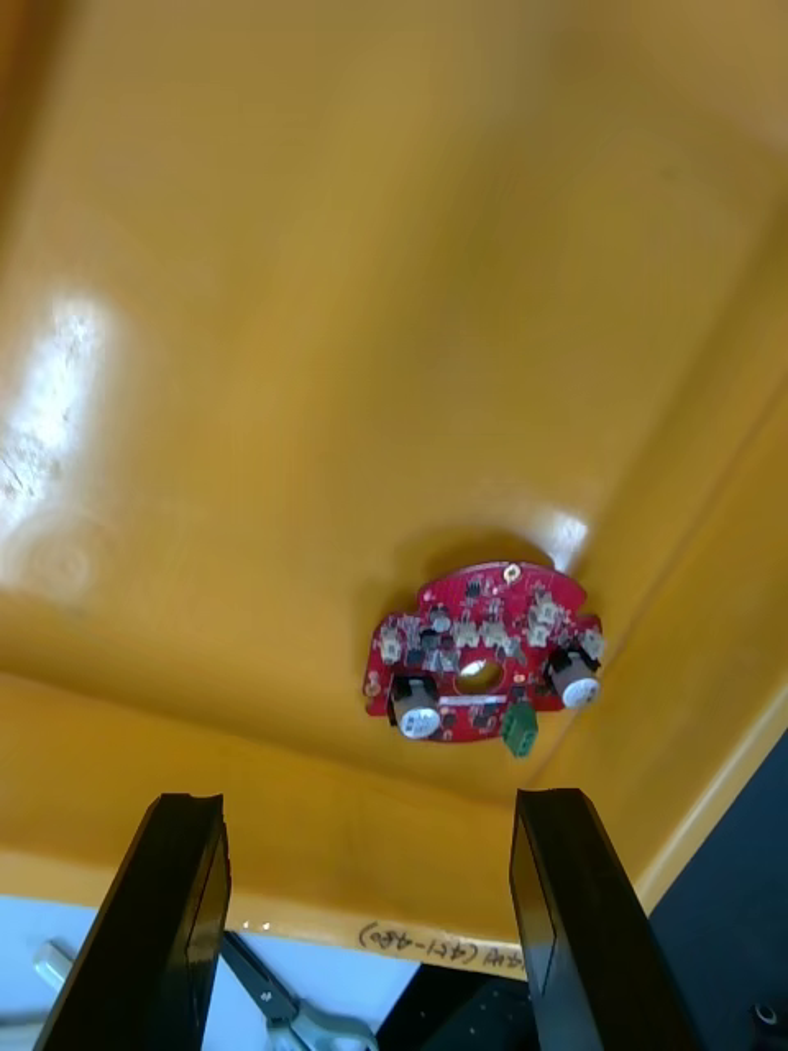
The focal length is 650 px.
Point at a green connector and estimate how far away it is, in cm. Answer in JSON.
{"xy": [517, 728], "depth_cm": 25.5}
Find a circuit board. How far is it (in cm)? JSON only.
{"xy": [513, 618], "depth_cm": 23.9}
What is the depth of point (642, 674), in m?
0.258
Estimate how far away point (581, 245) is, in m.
0.209
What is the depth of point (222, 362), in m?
0.201
